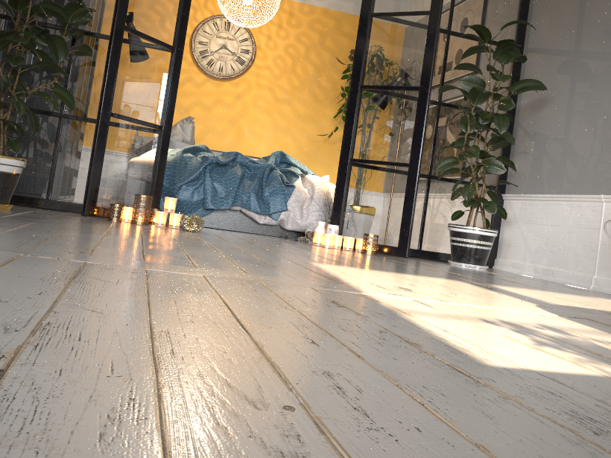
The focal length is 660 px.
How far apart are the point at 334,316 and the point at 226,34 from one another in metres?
6.32

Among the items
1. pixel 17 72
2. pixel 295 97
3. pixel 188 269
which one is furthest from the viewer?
pixel 295 97

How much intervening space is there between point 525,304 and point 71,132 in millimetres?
3250

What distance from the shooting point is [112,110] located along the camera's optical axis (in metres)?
4.11

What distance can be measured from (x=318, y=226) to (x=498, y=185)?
1525mm

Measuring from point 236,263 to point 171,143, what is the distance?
4.09 m

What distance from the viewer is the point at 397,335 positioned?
51.5 inches

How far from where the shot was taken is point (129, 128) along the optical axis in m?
4.25

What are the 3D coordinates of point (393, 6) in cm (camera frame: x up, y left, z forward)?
(165, -65, 476)

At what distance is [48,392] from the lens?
659mm

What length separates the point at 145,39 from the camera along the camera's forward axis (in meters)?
4.25

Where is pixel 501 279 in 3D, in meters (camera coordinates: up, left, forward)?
(-0.29, -1.14, 3.83)

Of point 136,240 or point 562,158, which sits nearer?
point 136,240

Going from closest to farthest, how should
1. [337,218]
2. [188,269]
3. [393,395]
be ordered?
[393,395], [188,269], [337,218]

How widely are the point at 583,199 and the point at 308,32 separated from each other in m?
4.21

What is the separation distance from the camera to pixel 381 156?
475 centimetres

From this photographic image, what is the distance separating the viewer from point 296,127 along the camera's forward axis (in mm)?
7519

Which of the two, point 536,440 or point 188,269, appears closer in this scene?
point 536,440

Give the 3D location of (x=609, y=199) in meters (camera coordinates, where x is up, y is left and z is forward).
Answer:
(0.18, -1.88, 4.05)

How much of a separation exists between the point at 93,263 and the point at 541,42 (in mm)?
4290

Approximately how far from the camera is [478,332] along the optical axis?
1.50m

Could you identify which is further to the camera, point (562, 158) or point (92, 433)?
point (562, 158)

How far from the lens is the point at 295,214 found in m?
5.19
